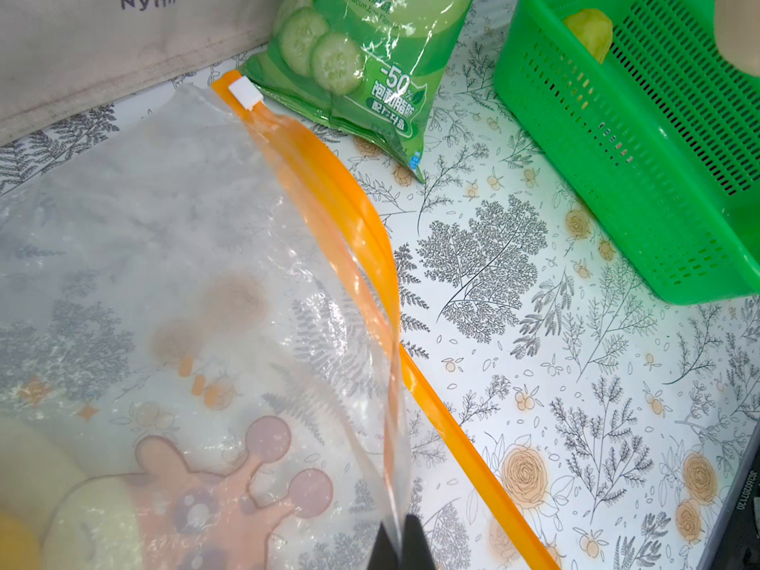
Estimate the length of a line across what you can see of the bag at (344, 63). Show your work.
Physical span: about 12.2 cm
Edge pixels: (270, 43), (437, 88)
Span in pixels = sqrt((437 - 270)^2 + (88 - 43)^2) = 173 px
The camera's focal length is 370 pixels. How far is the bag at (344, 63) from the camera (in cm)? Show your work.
Depth = focal length * physical span / span in pixels = 370 * 12.2 / 173 = 26.1 cm
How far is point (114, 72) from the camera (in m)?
0.251
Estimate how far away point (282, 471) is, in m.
0.225
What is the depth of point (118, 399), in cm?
21.3
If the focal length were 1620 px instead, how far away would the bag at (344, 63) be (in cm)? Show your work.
Depth = focal length * physical span / span in pixels = 1620 * 12.2 / 173 = 114.2 cm
